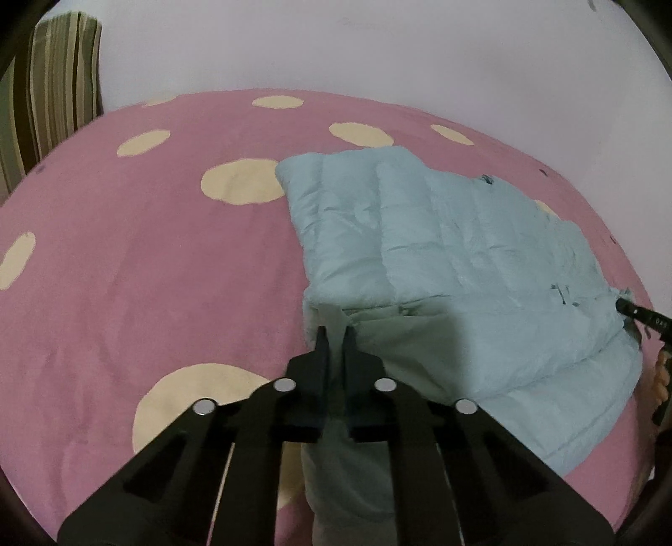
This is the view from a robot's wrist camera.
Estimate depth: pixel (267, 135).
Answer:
37.1 cm
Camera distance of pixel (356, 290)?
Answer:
16.3 cm
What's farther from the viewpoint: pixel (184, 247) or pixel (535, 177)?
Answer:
pixel (535, 177)
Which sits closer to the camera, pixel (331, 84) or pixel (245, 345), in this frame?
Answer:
pixel (245, 345)
